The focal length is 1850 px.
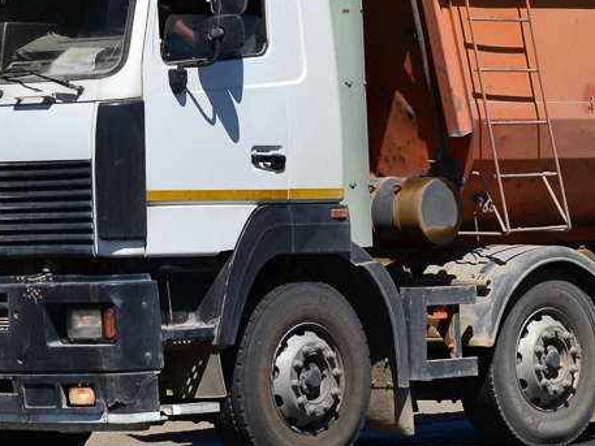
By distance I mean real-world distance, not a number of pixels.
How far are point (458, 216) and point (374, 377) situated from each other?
1057mm

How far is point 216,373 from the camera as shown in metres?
9.69

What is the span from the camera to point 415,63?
10909 mm

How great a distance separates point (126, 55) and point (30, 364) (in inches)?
64.1

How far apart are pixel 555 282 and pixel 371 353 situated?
1396 mm

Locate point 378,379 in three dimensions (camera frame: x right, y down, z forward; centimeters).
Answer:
(46, 89, 1062)

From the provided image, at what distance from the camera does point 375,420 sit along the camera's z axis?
10.6m

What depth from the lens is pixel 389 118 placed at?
436 inches

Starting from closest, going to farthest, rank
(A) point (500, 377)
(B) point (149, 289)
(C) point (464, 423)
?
1. (B) point (149, 289)
2. (A) point (500, 377)
3. (C) point (464, 423)

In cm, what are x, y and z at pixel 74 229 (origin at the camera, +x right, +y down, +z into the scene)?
(-109, 3, 920)

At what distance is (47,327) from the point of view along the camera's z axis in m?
9.35

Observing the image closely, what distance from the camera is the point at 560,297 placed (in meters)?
11.3

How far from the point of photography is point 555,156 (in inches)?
444

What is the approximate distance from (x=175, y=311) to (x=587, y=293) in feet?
10.2

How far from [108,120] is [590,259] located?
3.69m

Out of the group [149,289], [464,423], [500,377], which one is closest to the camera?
[149,289]

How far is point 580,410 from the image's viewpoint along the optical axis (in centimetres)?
1141

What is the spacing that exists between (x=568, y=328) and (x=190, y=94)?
10.5 ft

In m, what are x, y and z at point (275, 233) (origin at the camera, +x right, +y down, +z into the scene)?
(-0.12, 0.05, 9.86)

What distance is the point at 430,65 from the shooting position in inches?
426

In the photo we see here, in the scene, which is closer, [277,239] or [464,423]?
[277,239]

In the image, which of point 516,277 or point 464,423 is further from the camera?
point 464,423

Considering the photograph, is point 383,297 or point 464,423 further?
point 464,423
